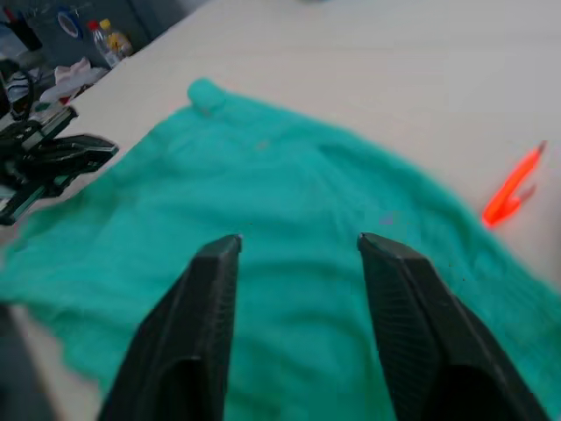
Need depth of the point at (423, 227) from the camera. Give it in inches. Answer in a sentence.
The camera sees the point at (423, 227) at a depth of 6.7 inches.
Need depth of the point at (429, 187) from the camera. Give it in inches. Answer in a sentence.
The camera sees the point at (429, 187) at a depth of 7.1 inches.
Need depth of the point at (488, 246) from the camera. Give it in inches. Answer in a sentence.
The camera sees the point at (488, 246) at a depth of 5.9 inches.
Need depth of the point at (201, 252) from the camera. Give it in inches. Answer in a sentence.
The camera sees the point at (201, 252) at a depth of 3.3 inches.
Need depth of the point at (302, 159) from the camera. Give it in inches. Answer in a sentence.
The camera sees the point at (302, 159) at a depth of 9.4 inches.
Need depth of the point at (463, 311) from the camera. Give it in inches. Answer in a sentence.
The camera sees the point at (463, 311) at a depth of 2.5 inches.
